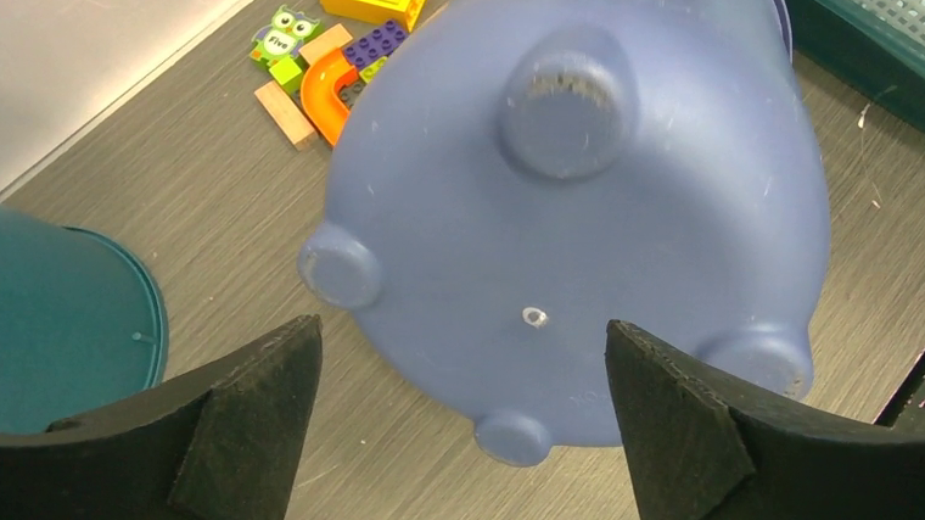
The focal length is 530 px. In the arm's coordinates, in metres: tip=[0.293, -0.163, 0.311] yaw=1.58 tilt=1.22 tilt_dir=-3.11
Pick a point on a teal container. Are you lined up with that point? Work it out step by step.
Teal container: at (60, 311)
Where the gripper would land, going straight down: (488, 410)
Error right in the picture ≈ -0.287 m
Error up in the picture ≈ 0.057 m
Picture right, in the arm's axes = (cos(yaw), sin(yaw)) = (cos(1.58), sin(1.58)) = (-0.009, 1.000)
Picture up, in the arm's axes = (-sin(yaw), cos(yaw)) = (-1.000, -0.009)
Move = error right × picture right + error up × picture up = -0.287 × (-0.009, 1.000) + 0.057 × (-1.000, -0.009) = (-0.054, -0.288) m
Target = tip + move = (0.293, -0.163) + (-0.054, -0.288) = (0.239, -0.451) m
Length of the move = √((-0.054)² + (-0.288)²) = 0.293 m
Lined up (within 0.02 m)? 0.293 ≥ 0.02, so no
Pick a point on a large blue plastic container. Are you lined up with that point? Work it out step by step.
Large blue plastic container: at (576, 185)
Where the gripper would land, going straight down: (488, 410)
Error right in the picture ≈ 0.039 m
Error up in the picture ≈ 0.056 m
Picture right, in the arm's axes = (cos(yaw), sin(yaw)) = (cos(1.58), sin(1.58)) = (-0.009, 1.000)
Picture up, in the arm's axes = (-sin(yaw), cos(yaw)) = (-1.000, -0.009)
Move = error right × picture right + error up × picture up = 0.039 × (-0.009, 1.000) + 0.056 × (-1.000, -0.009) = (-0.056, 0.038) m
Target = tip + move = (0.293, -0.163) + (-0.056, 0.038) = (0.237, -0.125) m
Length of the move = √((-0.056)² + 0.038²) = 0.068 m
Lined up (within 0.02 m)? 0.068 ≥ 0.02, so no
